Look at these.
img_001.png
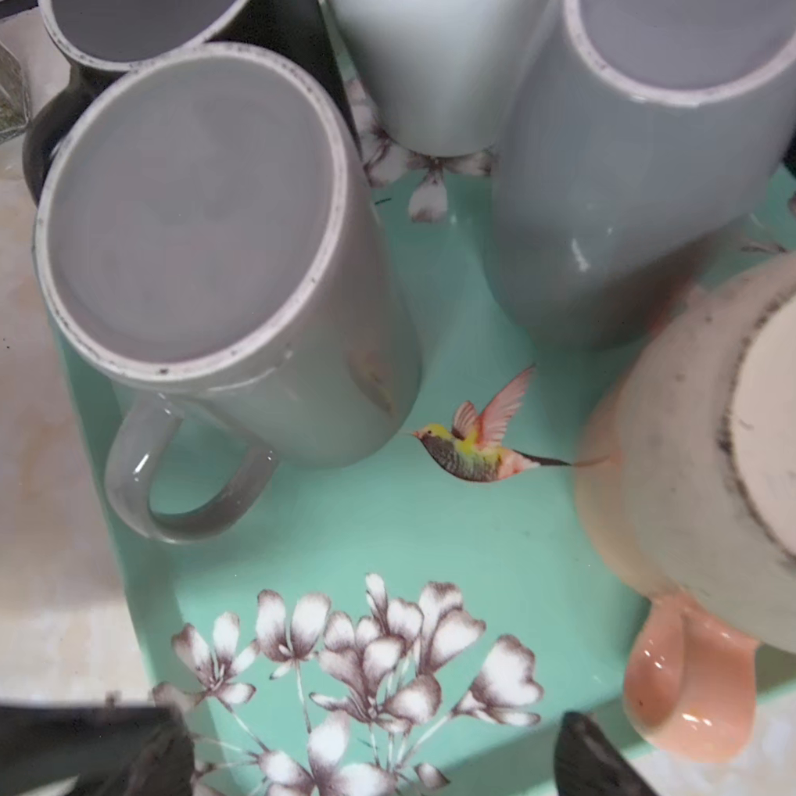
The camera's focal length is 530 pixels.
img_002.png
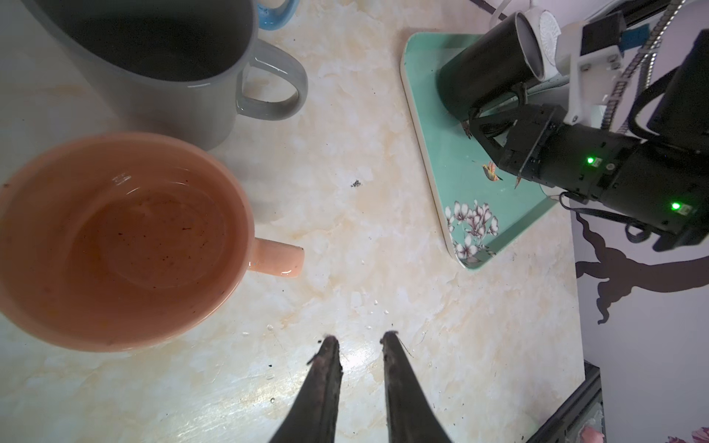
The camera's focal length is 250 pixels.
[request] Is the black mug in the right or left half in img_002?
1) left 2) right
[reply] 2
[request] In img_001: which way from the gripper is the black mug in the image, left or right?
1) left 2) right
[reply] 1
